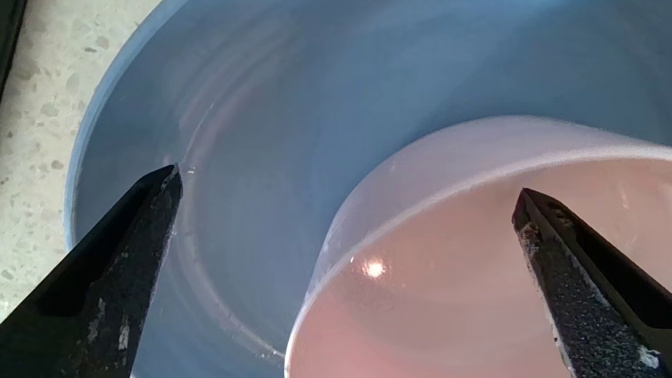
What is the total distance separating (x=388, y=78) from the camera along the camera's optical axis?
0.13 m

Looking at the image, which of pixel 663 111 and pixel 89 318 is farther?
pixel 663 111

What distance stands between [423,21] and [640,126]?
7.5cm

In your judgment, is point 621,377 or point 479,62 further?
point 479,62

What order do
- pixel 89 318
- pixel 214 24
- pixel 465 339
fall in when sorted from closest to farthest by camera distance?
1. pixel 89 318
2. pixel 214 24
3. pixel 465 339

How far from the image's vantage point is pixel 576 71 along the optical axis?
0.14 m

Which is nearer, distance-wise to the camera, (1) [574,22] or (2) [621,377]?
(2) [621,377]

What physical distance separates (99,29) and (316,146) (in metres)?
0.07

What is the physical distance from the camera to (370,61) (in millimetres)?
132

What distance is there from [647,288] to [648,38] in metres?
0.08

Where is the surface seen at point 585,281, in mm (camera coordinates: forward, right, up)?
(94, 50, -19)

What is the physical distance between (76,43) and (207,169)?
2.02 inches

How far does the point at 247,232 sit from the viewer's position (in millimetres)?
156

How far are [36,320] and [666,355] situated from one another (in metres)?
0.10

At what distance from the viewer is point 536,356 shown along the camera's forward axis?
171 mm

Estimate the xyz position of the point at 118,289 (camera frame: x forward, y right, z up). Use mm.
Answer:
(87, -43, -20)

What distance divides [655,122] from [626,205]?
0.087ft

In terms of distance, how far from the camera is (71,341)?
6.9 cm

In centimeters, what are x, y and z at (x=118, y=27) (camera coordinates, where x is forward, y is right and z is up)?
(12.6, -6.1, 4.5)

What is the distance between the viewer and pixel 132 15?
125 millimetres

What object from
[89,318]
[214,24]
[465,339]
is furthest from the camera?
[465,339]

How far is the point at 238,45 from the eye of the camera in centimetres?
12.6

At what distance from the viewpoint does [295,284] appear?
0.17 metres
